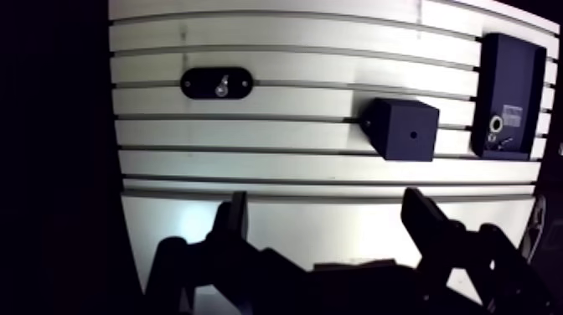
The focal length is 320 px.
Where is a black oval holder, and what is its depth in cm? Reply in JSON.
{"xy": [215, 83], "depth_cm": 43.6}
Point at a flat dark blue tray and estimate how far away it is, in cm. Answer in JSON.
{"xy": [508, 83], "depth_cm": 42.6}
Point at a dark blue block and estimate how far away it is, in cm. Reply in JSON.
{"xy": [405, 130], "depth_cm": 39.5}
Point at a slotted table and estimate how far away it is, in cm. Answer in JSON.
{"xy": [276, 159], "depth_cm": 48.7}
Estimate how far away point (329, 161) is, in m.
0.486
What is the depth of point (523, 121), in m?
0.447
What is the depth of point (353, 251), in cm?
53.1
